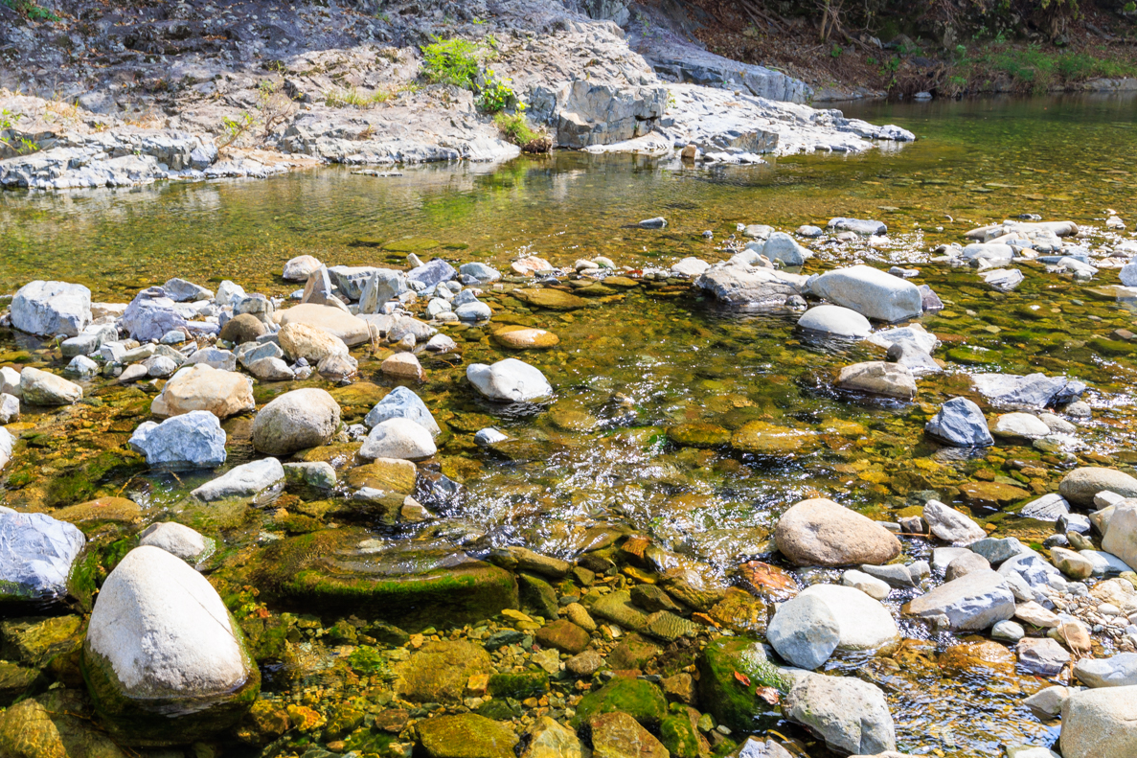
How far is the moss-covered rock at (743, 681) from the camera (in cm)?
272.9
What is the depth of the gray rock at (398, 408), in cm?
446.1
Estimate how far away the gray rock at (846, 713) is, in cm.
251.4
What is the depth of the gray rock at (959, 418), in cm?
428.9
